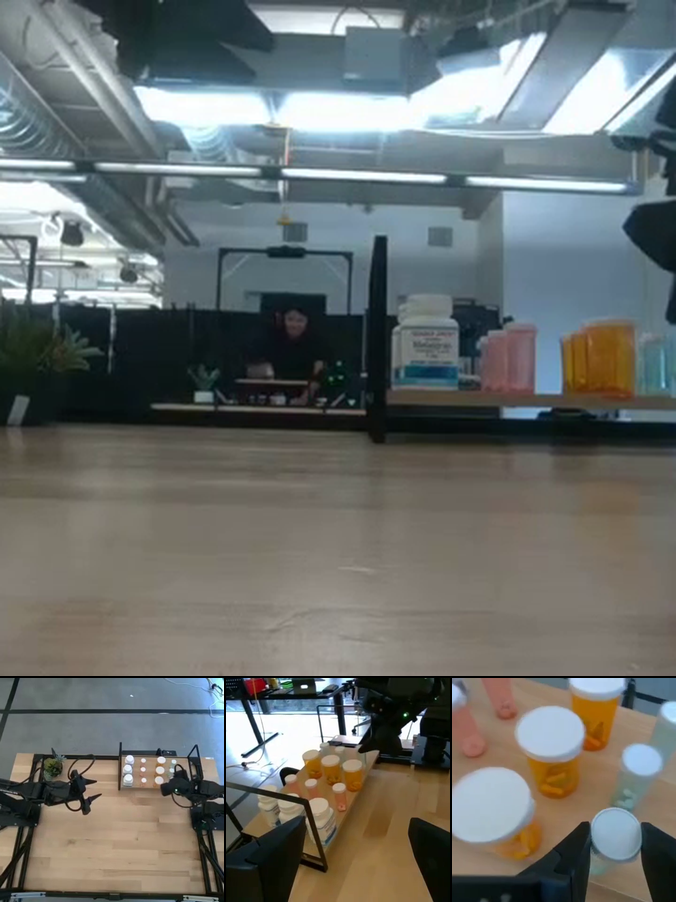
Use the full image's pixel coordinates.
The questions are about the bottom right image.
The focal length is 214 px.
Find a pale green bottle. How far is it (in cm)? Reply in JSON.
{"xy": [614, 837], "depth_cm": 9.9}
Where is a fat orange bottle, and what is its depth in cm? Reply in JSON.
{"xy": [491, 818], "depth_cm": 11.0}
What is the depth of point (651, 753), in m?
0.144
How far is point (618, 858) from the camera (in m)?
0.097
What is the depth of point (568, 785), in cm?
17.8
